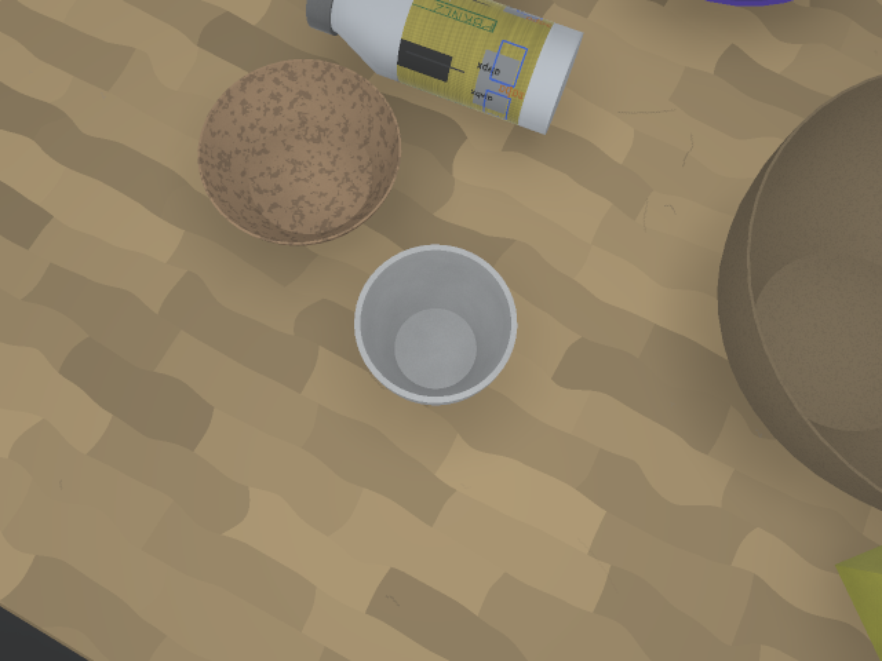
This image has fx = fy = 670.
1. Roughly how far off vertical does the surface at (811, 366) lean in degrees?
90
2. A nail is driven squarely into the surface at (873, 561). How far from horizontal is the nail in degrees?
0
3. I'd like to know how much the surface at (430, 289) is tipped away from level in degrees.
74
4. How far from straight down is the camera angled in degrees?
13
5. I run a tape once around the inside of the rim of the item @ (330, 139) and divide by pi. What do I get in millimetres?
97
